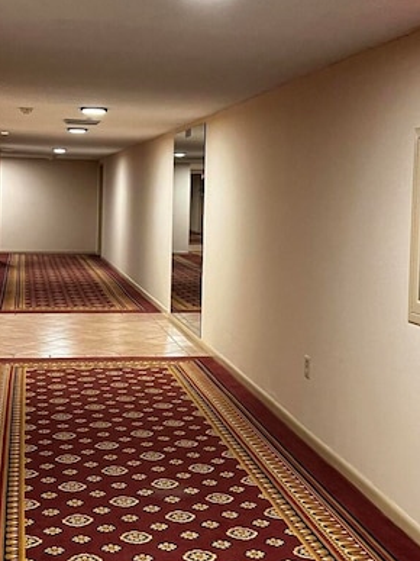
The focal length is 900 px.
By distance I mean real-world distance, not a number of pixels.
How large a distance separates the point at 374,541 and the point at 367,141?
212 centimetres

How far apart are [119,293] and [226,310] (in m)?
5.95

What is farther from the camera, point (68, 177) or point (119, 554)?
point (68, 177)

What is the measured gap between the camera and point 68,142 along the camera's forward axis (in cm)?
1448

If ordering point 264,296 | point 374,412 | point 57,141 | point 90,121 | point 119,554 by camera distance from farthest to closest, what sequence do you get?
point 57,141 > point 90,121 > point 264,296 > point 374,412 > point 119,554

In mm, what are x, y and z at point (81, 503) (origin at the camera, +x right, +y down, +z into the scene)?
(-649, 1124, 4617)

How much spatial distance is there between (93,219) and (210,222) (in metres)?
12.8

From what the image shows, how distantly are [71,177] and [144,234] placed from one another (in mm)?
7811

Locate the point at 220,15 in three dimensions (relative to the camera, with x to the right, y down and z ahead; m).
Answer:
(0.05, -1.19, 4.02)

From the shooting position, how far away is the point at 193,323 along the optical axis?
428 inches

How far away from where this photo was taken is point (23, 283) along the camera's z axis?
15.1 metres

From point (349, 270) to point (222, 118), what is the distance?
3.73m

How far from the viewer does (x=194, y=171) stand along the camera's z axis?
21887mm

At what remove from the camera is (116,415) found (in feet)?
21.2

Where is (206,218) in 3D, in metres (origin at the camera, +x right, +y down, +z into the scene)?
(-0.04, -0.66, 9.44)

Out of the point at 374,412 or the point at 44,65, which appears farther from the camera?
the point at 44,65

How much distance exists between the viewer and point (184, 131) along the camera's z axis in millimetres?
10843

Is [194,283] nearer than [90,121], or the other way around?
[90,121]

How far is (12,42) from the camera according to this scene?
4.96 m

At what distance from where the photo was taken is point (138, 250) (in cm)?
1487

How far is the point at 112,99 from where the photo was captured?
7680mm

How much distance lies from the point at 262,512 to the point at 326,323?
149 cm

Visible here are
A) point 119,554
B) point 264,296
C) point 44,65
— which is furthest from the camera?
point 264,296
